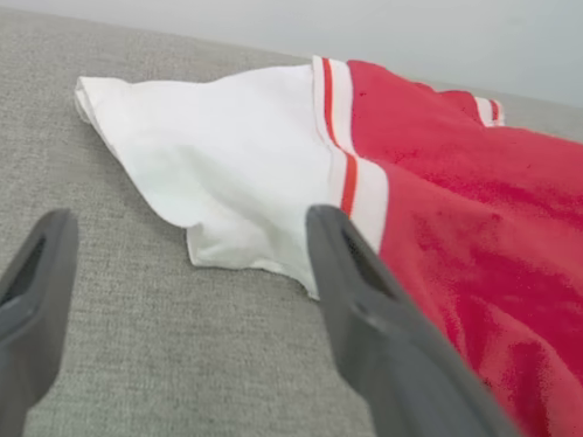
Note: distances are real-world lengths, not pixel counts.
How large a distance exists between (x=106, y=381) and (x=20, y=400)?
0.089 m

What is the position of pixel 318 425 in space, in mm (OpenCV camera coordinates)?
(6, 56, 169)

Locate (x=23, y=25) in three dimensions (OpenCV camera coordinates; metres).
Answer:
(-0.151, -0.109, 0.300)

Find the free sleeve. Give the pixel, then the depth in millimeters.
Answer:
(222, 165), 190 millimeters

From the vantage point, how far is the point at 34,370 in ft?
0.258

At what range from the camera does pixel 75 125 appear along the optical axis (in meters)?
0.235

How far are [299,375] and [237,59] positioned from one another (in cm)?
19.9

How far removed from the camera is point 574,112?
38.8 cm

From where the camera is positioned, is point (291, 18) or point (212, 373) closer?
point (212, 373)

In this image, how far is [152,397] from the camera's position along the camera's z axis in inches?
6.29

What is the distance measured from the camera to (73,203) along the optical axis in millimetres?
201

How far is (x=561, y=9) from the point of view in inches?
21.22

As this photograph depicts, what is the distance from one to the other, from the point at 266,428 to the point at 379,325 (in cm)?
9.4

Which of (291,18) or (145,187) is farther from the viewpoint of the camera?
(291,18)

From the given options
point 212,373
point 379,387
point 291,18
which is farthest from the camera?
point 291,18

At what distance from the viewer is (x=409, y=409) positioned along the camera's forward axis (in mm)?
75

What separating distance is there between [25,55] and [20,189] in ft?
0.368

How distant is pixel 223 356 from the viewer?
17.5cm
